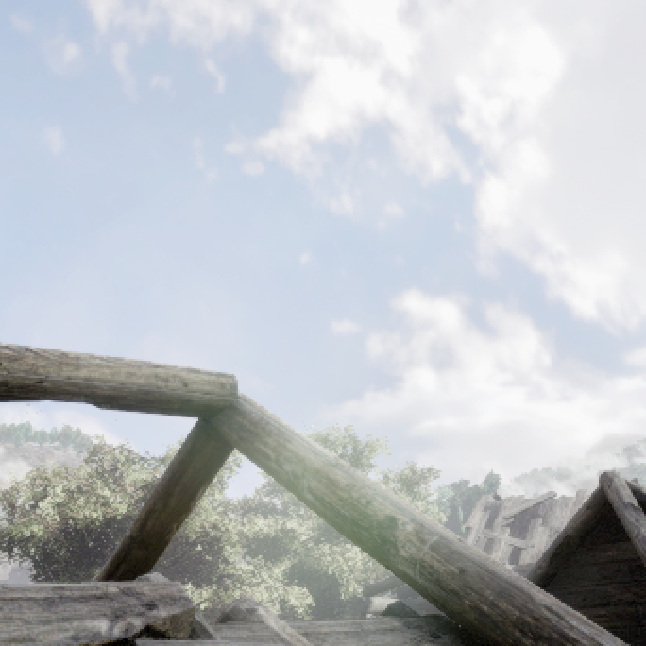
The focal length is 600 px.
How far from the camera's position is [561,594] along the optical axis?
40.7 feet

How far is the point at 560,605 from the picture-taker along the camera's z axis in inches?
135

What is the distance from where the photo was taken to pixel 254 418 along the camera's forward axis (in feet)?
18.6

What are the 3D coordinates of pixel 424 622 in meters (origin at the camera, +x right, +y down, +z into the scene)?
(0.63, 1.79, 3.80)

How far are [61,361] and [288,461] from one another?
1.99 metres

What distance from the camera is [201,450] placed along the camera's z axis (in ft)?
20.1

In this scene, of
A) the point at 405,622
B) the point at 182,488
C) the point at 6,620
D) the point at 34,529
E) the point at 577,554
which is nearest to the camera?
the point at 6,620

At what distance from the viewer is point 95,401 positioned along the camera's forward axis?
17.3 feet

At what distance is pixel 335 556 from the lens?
24113 mm

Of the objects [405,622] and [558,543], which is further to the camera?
[558,543]

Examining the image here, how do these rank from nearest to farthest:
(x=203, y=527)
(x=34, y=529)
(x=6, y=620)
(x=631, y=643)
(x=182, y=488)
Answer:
(x=6, y=620) → (x=182, y=488) → (x=631, y=643) → (x=34, y=529) → (x=203, y=527)

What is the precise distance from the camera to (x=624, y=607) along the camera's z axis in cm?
1145

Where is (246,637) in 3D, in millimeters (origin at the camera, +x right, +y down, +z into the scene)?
(-323, 1400, 2920)

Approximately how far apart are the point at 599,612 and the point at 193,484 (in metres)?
9.46

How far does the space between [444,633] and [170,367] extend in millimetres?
3242

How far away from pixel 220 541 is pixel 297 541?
9.60ft

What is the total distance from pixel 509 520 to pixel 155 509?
21157mm

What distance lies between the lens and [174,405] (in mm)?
5663

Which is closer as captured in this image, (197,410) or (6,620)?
(6,620)

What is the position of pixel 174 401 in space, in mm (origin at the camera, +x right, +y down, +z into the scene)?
(-1291, 684, 5639)

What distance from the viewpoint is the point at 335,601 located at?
29496mm

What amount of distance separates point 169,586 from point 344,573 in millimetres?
23533

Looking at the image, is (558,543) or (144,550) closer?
(144,550)
